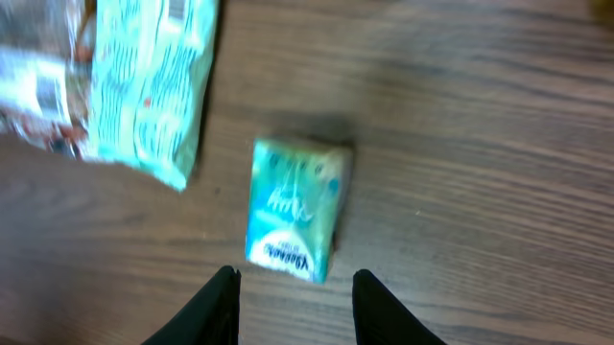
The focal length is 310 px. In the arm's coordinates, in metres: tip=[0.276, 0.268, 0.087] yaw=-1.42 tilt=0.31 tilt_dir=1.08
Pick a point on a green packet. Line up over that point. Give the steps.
Green packet: pixel (299, 168)
Going straight down, the gripper lands at: (331, 221)
Offset right in the image ~ -0.015 m
Offset up in the image ~ 0.025 m
Image right, in the arm's axes = (cos(yaw), sin(yaw)) = (cos(-1.42), sin(-1.42)) = (0.150, -0.989)
Image up, in the arm's axes = (-sin(yaw), cos(yaw)) = (0.989, 0.150)
Move = offset right * image right + offset up * image up = -0.015 * (0.150, -0.989) + 0.025 * (0.989, 0.150) = (0.022, 0.019) m
Target = tip + move = (0.276, 0.268) + (0.022, 0.019) = (0.298, 0.287) m
Distance to move = sqrt(0.022**2 + 0.019**2) = 0.029 m
Lined up before moving (within 0.02 m)? 0.029 >= 0.02, so no
